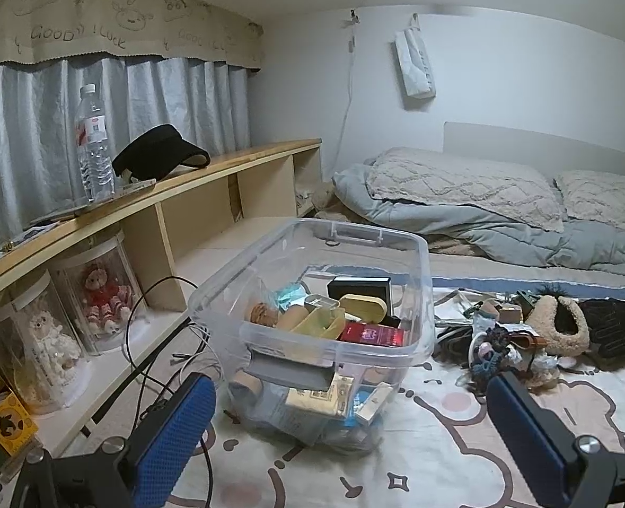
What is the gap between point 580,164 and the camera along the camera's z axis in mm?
1064

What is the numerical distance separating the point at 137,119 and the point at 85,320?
63.2cm

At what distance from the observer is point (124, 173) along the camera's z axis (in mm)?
667

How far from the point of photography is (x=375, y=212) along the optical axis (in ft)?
3.306

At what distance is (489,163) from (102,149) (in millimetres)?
1196

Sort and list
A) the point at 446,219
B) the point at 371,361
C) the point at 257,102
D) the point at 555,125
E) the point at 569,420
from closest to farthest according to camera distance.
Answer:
the point at 371,361 < the point at 569,420 < the point at 446,219 < the point at 555,125 < the point at 257,102

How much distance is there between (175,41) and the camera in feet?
2.844

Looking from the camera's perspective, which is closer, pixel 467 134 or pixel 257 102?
pixel 467 134

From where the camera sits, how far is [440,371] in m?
0.502

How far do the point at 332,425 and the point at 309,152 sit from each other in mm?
1331

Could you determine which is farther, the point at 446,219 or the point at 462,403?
the point at 446,219

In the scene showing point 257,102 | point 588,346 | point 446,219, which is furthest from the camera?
point 257,102

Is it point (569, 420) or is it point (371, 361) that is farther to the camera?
point (569, 420)

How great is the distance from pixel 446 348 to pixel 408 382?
10.1 cm

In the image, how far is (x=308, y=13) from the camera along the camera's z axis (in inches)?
48.36

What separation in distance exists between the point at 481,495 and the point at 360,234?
49.0cm

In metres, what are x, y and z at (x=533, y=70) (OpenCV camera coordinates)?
(0.916, -0.834, 1.007)

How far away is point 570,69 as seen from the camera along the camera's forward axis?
0.928m

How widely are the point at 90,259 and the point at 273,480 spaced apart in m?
0.479

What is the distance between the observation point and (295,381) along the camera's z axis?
282 millimetres

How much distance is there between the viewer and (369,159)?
4.378 feet

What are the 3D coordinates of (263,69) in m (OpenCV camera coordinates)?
(-0.261, -0.904, 1.408)

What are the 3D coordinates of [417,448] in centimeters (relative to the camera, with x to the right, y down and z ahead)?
(13.4, 25.3, 35.6)
